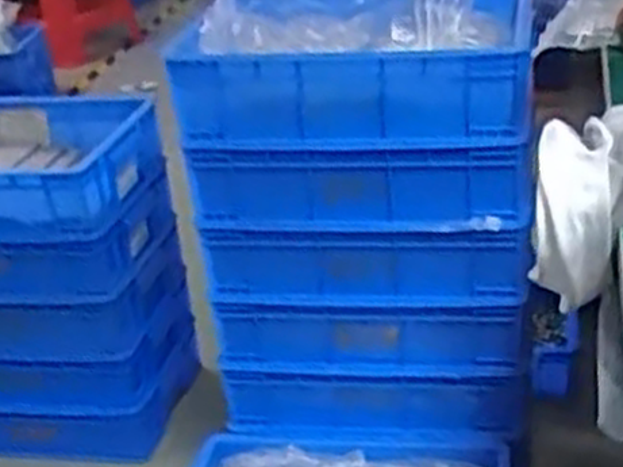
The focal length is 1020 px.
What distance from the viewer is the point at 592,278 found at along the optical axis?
680mm

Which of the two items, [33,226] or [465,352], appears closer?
[465,352]

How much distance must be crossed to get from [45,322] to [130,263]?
0.15 meters

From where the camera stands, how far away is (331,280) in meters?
1.24

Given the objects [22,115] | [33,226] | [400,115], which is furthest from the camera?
[22,115]

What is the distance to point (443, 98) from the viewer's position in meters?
1.11

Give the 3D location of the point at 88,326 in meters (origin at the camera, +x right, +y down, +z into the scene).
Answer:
(-0.332, 0.141, 1.558)

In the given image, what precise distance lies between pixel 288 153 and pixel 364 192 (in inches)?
3.82

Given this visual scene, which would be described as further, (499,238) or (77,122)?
(77,122)

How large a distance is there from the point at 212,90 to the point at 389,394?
44.8cm

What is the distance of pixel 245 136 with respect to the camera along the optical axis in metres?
1.17

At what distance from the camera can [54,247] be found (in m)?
1.48

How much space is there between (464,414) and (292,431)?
0.23 m

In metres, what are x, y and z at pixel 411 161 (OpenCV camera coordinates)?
(0.112, -0.080, 1.148)

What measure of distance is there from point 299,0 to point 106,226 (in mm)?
424

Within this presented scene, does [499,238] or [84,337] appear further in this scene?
[84,337]

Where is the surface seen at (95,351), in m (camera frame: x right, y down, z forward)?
(-0.328, 0.180, 1.581)

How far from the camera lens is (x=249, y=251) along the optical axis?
123.6 centimetres

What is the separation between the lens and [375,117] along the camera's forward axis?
1.12m

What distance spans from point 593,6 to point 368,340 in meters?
0.48

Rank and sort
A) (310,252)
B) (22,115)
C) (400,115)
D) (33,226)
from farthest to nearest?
(22,115) → (33,226) → (310,252) → (400,115)

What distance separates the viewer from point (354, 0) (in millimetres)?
1305

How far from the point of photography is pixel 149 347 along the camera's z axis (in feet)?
5.36
